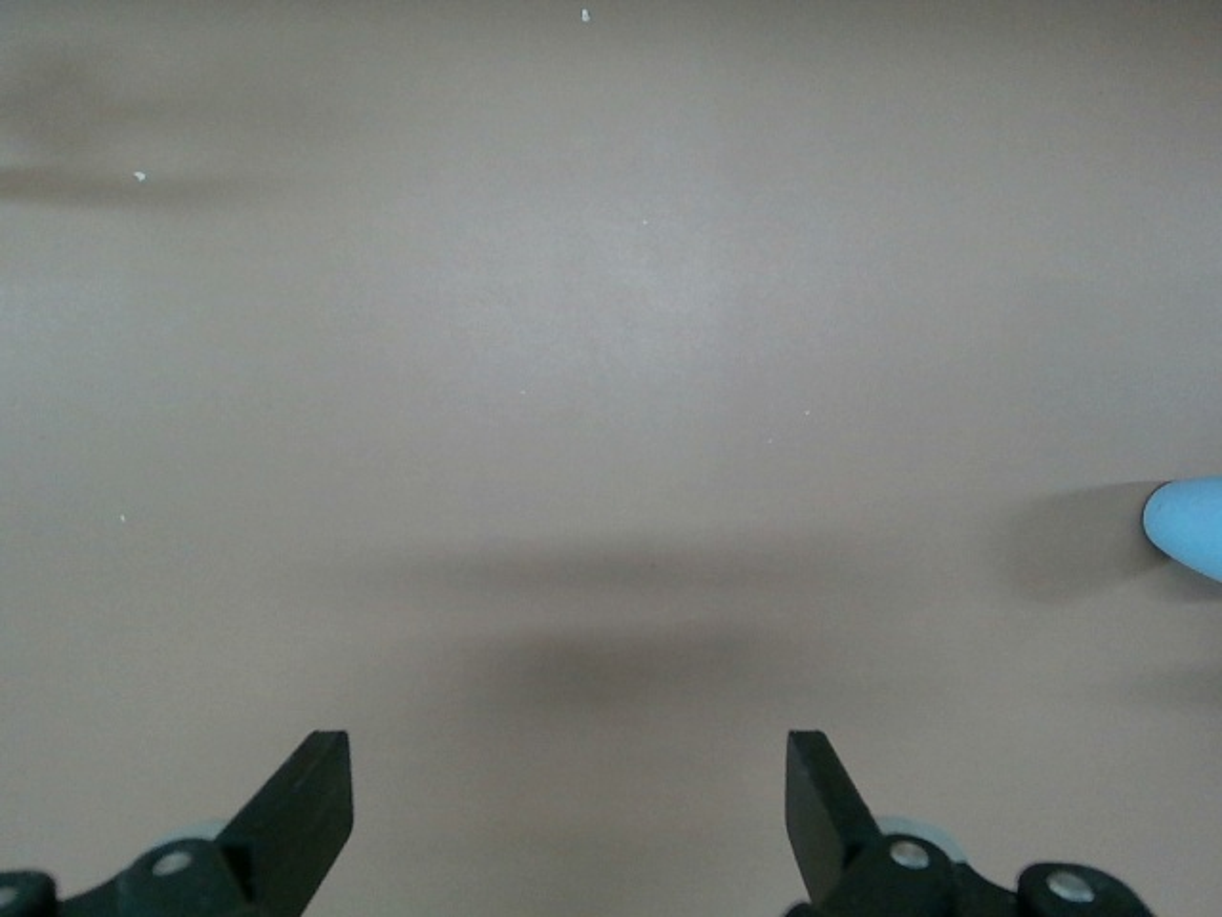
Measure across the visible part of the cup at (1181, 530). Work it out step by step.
Actual size ≈ 5.7 cm
Endpoints: (1181, 482), (1181, 564)
Apparent size = 564 - 482 = 82 px
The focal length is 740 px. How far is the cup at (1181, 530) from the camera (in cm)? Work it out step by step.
Distance = focal length × actual size / apparent size = 740 × 5.7 / 82 = 51.4 cm
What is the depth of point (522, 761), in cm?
54.4
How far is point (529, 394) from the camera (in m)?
0.525
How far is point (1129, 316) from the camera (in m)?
0.513
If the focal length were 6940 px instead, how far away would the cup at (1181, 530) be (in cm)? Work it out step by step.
Distance = focal length × actual size / apparent size = 6940 × 5.7 / 82 = 482.4 cm
